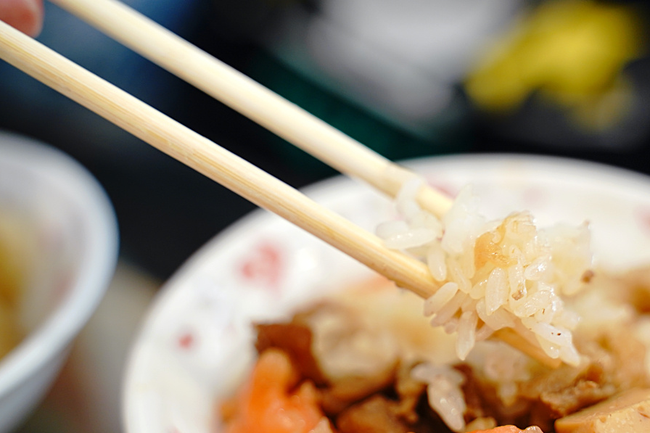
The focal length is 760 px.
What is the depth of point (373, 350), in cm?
14.7
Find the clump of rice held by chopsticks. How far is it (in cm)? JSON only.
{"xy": [495, 270], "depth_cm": 11.5}
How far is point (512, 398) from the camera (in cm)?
13.0
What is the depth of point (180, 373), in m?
0.15
